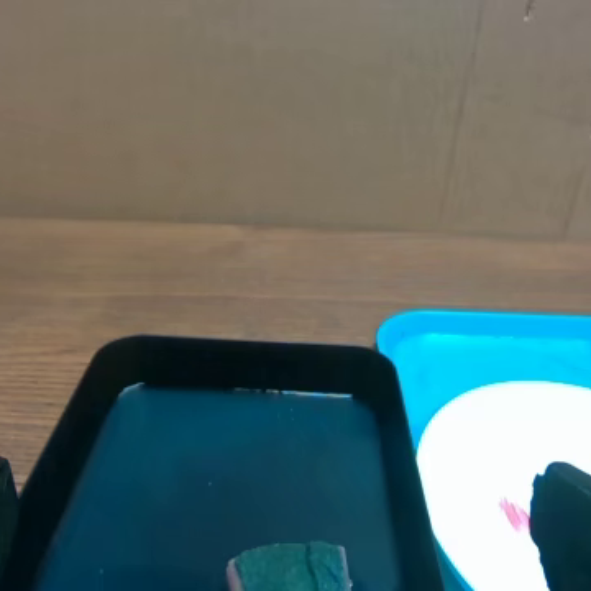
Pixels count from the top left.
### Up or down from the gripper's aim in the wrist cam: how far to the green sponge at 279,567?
Down 0.131m

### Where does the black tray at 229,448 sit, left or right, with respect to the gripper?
Left

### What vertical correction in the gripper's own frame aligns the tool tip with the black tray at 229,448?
Down 0.151m

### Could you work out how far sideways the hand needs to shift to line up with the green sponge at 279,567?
Right 0.002m

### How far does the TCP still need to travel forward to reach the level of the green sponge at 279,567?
0.082m

